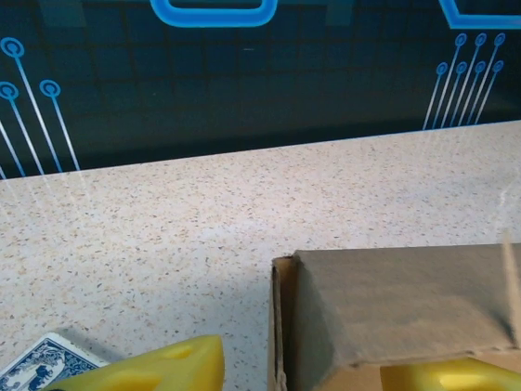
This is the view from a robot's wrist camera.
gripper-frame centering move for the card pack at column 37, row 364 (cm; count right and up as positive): -15.9, -10.1
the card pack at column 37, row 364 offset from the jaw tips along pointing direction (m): 0.082
